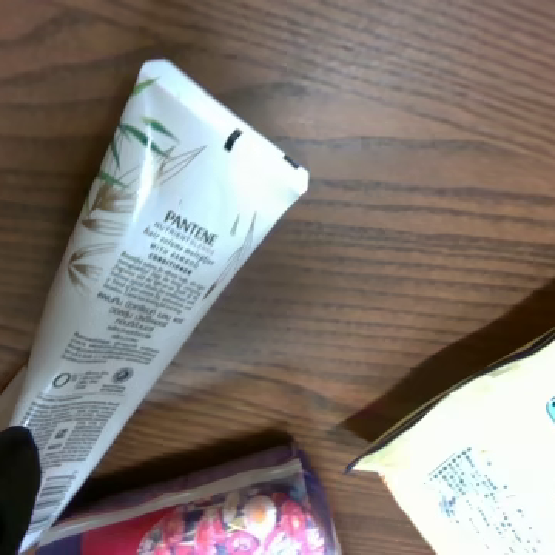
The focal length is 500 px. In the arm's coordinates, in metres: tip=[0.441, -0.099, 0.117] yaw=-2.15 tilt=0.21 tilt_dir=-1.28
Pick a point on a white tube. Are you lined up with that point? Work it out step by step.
White tube: pixel (196, 187)
Going straight down, the gripper lands at: (248, 274)
Error right in the image ≈ -0.018 m
Error up in the image ≈ 0.041 m
Image right, in the arm's axes = (cos(yaw), sin(yaw)) = (cos(-2.15), sin(-2.15)) = (-0.547, -0.837)
Image up, in the arm's axes = (-sin(yaw), cos(yaw)) = (0.837, -0.547)
Move = error right * image right + error up * image up = -0.018 * (-0.547, -0.837) + 0.041 * (0.837, -0.547) = (0.044, -0.007) m
Goal = tip + move = (0.441, -0.099) + (0.044, -0.007) = (0.485, -0.106) m
Distance to move = sqrt(0.044^2 + (-0.007)^2) = 0.045 m
Lined up (within 0.02 m)? 0.045 >= 0.02, so no
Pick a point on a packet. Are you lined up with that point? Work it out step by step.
Packet: pixel (466, 460)
Going straight down, the gripper lands at: (248, 274)
Error right in the image ≈ 0.091 m
Error up in the image ≈ -0.078 m
Image right, in the arm's axes = (cos(yaw), sin(yaw)) = (cos(-2.15), sin(-2.15)) = (-0.547, -0.837)
Image up, in the arm's axes = (-sin(yaw), cos(yaw)) = (0.837, -0.547)
Move = error right * image right + error up * image up = 0.091 * (-0.547, -0.837) + (-0.078) * (0.837, -0.547) = (-0.115, -0.034) m
Goal = tip + move = (0.441, -0.099) + (-0.115, -0.034) = (0.326, -0.133) m
Distance to move = sqrt((-0.115)^2 + (-0.034)^2) = 0.120 m
Lined up (within 0.02 m)? 0.120 >= 0.02, so no
